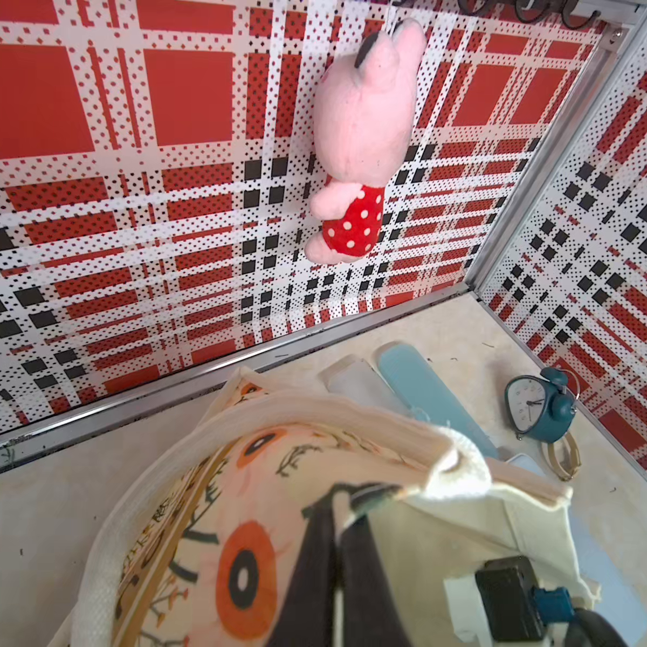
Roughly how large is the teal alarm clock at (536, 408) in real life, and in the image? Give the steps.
Actual size ≈ 9.2 cm
Edges: (511, 419), (573, 394)
Size in pixels = √((573 − 511)² + (419 − 394)²) = 67 px
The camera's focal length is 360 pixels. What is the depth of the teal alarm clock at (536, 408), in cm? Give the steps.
Depth = focal length × actual size / size in pixels = 360 × 9.2 / 67 = 49.4 cm
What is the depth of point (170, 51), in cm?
27.3
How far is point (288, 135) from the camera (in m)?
0.375
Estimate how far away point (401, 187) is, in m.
0.522
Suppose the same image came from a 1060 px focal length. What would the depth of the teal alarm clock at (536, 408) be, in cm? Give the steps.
Depth = focal length × actual size / size in pixels = 1060 × 9.2 / 67 = 145.6 cm
